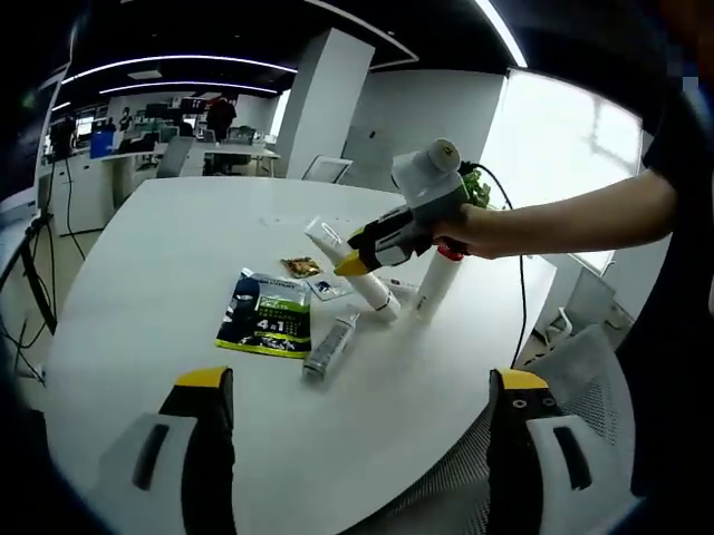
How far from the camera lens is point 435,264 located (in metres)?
0.35

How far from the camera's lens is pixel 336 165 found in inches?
54.54

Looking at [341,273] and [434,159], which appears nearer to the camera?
[434,159]

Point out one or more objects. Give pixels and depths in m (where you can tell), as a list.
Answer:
- bright green panel (266, 313): 0.295 m
- red cap (451, 253)
- slim grey tube (329, 344): 0.251 m
- small gold foil packet (299, 268): 0.421 m
- round white worktop (146, 256)

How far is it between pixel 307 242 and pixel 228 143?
357.0 cm

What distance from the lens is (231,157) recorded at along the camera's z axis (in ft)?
8.99

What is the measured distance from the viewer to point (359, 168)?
360.0cm

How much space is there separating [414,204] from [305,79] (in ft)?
10.36

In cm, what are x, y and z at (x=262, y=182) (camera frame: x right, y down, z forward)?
(-44.0, -37.3, 92.7)

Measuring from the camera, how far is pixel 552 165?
167.5cm

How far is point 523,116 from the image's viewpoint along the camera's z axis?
1764 millimetres

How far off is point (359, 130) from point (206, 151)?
2.58m

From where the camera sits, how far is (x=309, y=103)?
231.0 cm

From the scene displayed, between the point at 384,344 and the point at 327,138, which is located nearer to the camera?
the point at 384,344

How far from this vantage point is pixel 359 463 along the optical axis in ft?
0.53

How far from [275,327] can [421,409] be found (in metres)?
0.21

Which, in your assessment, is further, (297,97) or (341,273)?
(297,97)

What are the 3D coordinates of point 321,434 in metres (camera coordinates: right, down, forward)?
(-0.039, 0.159, 0.181)
